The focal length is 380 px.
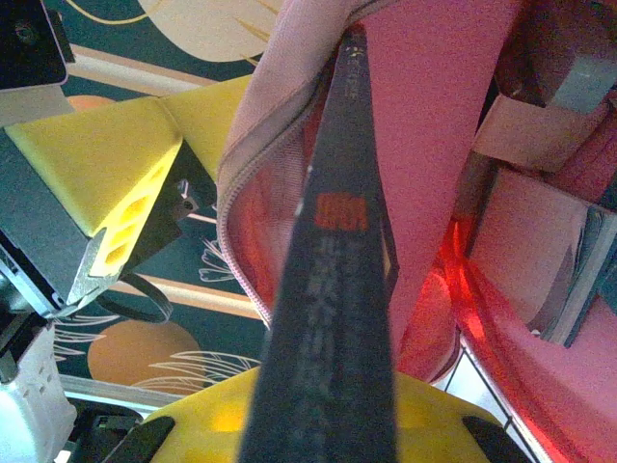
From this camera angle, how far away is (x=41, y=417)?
1.014ft

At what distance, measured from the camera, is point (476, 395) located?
1.281 ft

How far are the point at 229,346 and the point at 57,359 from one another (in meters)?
0.338

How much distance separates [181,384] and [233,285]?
0.256 meters

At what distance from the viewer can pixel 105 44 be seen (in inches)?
21.78

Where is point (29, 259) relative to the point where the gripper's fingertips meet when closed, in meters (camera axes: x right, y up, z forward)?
(-0.100, 0.026, 0.039)

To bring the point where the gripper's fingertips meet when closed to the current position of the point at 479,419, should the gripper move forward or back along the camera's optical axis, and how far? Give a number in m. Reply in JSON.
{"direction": "back", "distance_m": 0.031}

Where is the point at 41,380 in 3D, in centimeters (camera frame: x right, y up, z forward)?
(-20.7, -11.3, 29.3)

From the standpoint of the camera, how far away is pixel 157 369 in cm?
74.0

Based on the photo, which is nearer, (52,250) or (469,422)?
(469,422)

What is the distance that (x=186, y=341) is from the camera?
0.718 m

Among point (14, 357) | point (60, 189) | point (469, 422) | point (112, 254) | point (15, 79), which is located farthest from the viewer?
point (14, 357)

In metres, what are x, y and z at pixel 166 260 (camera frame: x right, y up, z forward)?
(-0.241, -0.043, 0.645)

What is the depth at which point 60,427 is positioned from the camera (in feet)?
1.135

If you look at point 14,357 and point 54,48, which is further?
point 14,357

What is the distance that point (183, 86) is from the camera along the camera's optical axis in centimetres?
57.7

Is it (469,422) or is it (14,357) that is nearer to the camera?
(469,422)

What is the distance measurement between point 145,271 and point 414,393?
654mm

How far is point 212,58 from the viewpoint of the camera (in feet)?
1.855

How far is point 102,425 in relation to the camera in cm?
41.0

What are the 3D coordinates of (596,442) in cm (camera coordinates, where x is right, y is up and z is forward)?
(16.3, -11.7, 21.4)

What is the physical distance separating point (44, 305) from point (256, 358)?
62.7 centimetres

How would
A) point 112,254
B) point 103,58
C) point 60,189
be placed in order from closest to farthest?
point 60,189, point 112,254, point 103,58

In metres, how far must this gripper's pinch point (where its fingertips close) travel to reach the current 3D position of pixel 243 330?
0.644

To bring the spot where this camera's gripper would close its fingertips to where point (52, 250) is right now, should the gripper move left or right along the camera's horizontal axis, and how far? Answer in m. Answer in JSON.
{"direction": "left", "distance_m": 0.080}

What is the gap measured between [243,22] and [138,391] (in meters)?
0.695
